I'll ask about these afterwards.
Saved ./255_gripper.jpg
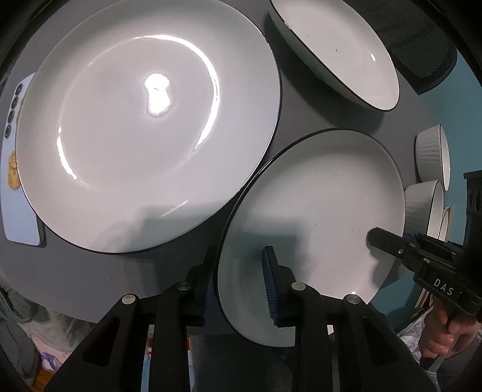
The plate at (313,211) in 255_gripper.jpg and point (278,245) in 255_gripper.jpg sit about 36 mm from each other.
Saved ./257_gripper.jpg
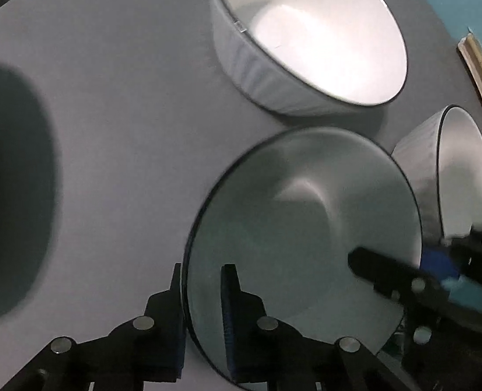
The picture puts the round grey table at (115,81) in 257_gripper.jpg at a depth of 137 mm.
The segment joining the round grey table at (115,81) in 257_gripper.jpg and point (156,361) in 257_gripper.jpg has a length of 146 mm.
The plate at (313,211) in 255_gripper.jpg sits 127 mm from the camera.
